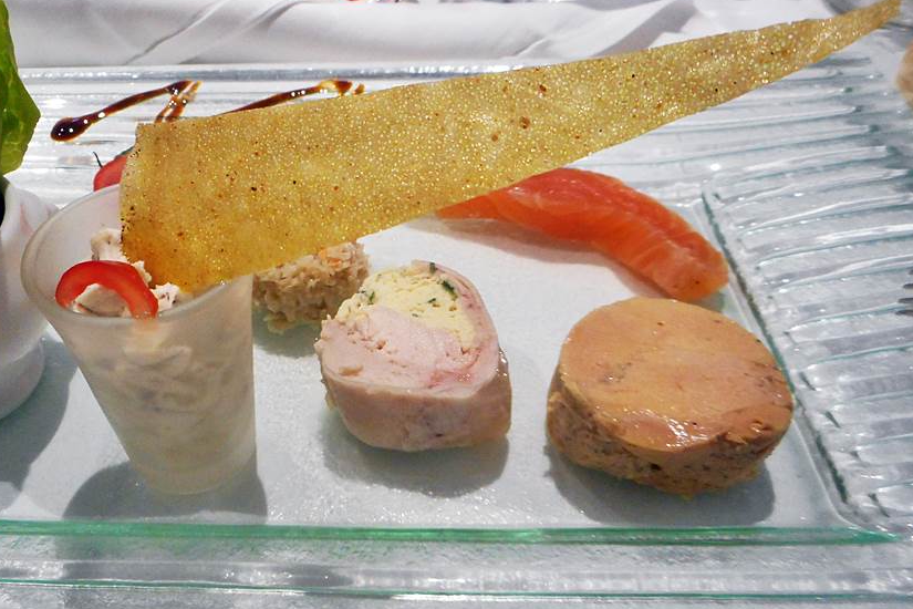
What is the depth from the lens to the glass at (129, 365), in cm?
16.4
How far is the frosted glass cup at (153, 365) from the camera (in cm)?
16.4
